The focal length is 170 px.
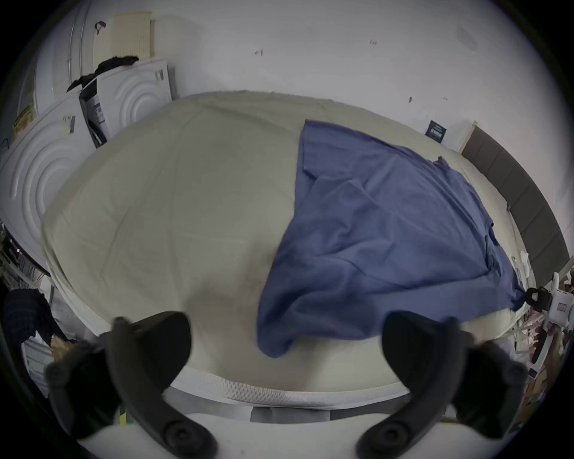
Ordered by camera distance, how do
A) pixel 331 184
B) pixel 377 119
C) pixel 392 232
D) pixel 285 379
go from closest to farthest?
pixel 285 379, pixel 392 232, pixel 331 184, pixel 377 119

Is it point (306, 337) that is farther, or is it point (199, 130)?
point (199, 130)

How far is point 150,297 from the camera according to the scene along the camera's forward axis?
125mm

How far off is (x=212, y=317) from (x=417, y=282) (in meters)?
0.225

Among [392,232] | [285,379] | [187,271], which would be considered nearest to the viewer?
[285,379]

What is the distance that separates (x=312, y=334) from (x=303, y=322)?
0.53 inches

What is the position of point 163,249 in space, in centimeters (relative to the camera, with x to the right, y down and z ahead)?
(-13.9, 2.2, 15.8)

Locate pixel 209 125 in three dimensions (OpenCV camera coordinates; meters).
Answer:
(-0.202, -0.273, 0.360)

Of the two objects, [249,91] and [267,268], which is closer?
[267,268]

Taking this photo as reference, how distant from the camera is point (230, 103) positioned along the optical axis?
507 millimetres

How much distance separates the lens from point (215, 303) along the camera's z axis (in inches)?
5.31

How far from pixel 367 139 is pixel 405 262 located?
0.342 meters

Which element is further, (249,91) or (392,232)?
(249,91)

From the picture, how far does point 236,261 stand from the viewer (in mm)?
162

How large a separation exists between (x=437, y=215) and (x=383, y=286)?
22.1cm

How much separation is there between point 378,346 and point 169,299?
202mm

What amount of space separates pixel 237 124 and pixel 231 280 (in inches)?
15.30

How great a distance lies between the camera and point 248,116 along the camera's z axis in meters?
0.406

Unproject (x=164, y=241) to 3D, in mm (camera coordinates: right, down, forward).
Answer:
(-142, 13, 164)

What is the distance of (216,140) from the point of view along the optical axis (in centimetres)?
30.8

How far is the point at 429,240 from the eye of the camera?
198 mm

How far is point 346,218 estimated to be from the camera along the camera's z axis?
196mm

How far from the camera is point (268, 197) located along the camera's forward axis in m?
0.218
